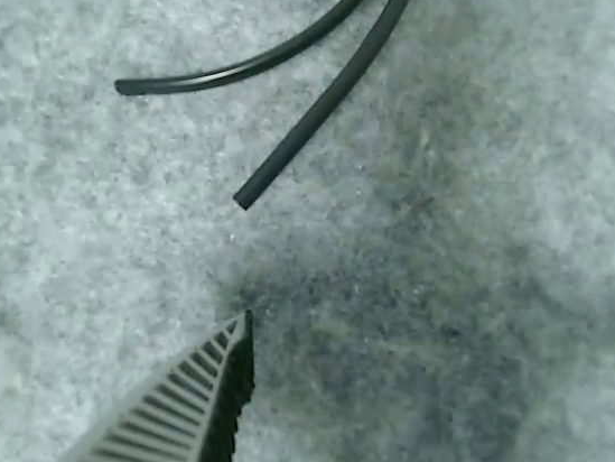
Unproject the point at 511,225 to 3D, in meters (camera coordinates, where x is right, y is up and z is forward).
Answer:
(0.053, 0.001, 0.132)

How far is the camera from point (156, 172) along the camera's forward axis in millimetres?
125

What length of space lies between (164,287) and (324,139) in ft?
0.179

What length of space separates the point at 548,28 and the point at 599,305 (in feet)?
0.243

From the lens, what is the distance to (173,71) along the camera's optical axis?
0.414 ft

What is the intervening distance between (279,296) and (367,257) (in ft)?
0.081

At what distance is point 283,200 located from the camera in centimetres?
12.7

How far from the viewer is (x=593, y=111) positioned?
0.135 metres

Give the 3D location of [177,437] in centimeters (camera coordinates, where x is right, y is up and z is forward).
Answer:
(-2.2, -3.5, 8.5)

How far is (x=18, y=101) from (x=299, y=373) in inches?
3.77

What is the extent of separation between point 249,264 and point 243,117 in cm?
3.7

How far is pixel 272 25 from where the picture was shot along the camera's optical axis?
128 mm

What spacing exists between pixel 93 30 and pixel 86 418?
0.094 metres

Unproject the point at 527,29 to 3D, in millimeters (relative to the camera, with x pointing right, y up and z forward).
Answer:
(58, 53, 134)

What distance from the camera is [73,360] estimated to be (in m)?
0.122

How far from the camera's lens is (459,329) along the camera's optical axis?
5.13 inches

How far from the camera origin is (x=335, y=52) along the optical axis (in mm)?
130

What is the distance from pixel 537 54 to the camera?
13.4cm
